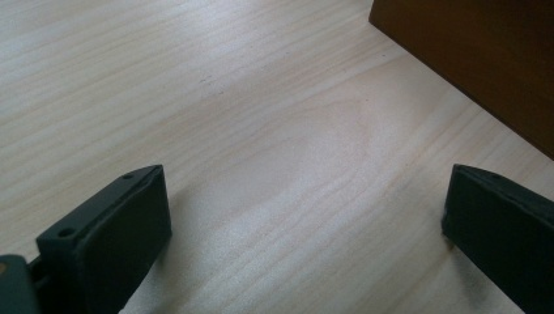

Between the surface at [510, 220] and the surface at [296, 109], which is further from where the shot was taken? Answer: The surface at [296, 109].
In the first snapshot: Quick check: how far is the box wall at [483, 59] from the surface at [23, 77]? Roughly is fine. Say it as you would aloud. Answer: Two hundred eight millimetres.
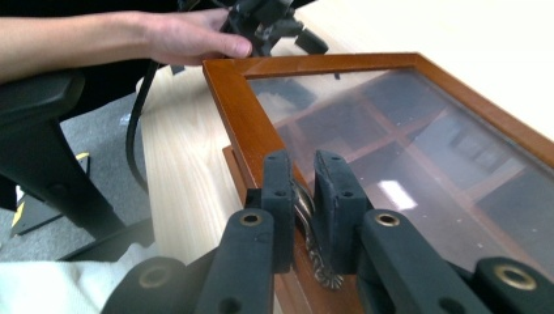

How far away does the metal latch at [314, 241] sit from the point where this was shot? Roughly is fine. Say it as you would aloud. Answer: Ninety-eight millimetres.
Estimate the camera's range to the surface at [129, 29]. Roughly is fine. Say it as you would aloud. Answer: Three hundred five millimetres.
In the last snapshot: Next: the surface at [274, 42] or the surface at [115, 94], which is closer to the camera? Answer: The surface at [274, 42].
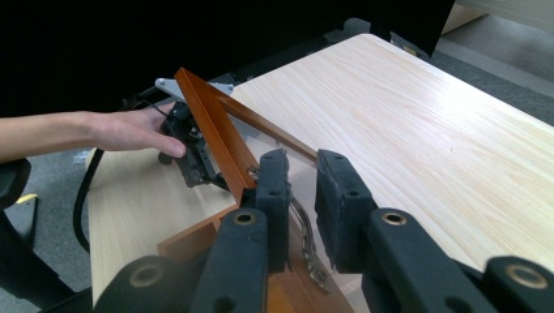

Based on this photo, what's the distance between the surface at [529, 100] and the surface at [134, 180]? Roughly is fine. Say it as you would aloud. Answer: One thousand six hundred thirty-seven millimetres.
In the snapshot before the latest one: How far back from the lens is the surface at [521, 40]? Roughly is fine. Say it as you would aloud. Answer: Three hundred twenty-one millimetres.
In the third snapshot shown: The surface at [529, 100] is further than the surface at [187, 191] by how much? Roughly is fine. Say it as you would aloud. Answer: Eight hundred eighty-three millimetres.
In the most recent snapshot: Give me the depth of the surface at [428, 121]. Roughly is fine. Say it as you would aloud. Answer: Four hundred fourteen millimetres.
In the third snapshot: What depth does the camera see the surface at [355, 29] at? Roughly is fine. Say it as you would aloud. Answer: One thousand seven hundred thirty-two millimetres.
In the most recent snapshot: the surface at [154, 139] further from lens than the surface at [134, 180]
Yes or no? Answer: No.
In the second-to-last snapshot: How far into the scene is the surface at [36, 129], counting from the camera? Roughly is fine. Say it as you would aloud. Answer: Three hundred twenty-eight millimetres.
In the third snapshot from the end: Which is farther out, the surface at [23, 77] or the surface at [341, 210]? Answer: The surface at [23, 77].
